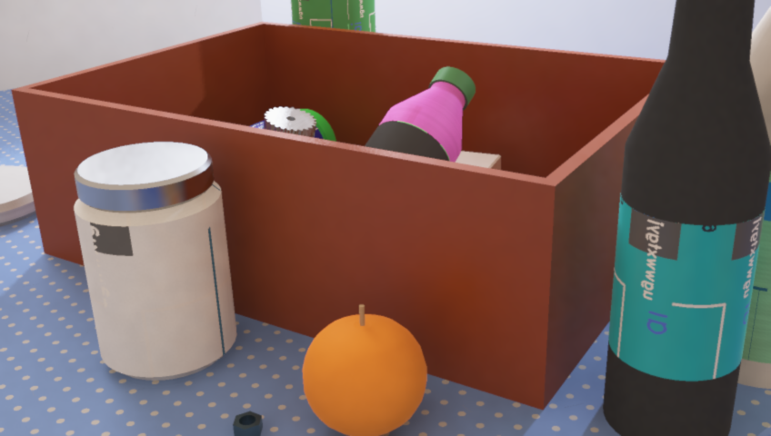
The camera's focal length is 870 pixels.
Estimate how far from the lens pixel (430, 190) is.
A) 75 inches
B) 8 inches
C) 35 inches
D) 17 inches
Answer: D
Estimate how far from the lens the nut at (247, 424) is.
A) 30 inches
B) 17 inches
C) 10 inches
Answer: B
Estimate how far from the lens the gear at (290, 122) is.
A) 12 inches
B) 113 inches
C) 54 inches
D) 26 inches
Answer: D
Estimate how far from the lens pixel (36, 335) is.
A) 35 inches
B) 20 inches
C) 59 inches
Answer: B
Estimate how far from the lens the jar at (155, 259) is.
A) 72 inches
B) 35 inches
C) 17 inches
Answer: C
Estimate how far from the lens pixel (346, 333) is.
A) 72 inches
B) 34 inches
C) 16 inches
D) 155 inches
Answer: C
How far is pixel (417, 148) from where the picture was taken?
A) 11 inches
B) 21 inches
Answer: B
